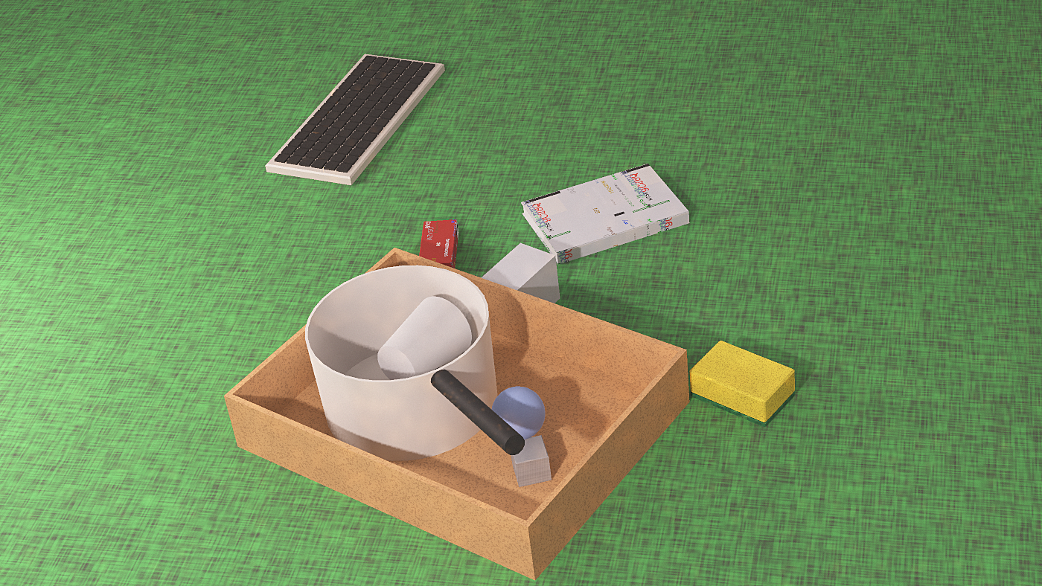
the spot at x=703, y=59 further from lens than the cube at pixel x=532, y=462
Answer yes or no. Yes.
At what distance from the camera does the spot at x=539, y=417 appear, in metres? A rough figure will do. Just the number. 1.8
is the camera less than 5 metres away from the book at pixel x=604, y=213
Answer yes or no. Yes.
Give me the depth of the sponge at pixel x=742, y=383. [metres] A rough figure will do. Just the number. 1.8
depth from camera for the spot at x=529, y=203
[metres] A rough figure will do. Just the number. 2.2
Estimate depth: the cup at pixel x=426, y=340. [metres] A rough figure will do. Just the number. 1.9
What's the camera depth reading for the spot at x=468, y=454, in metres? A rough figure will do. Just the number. 1.9
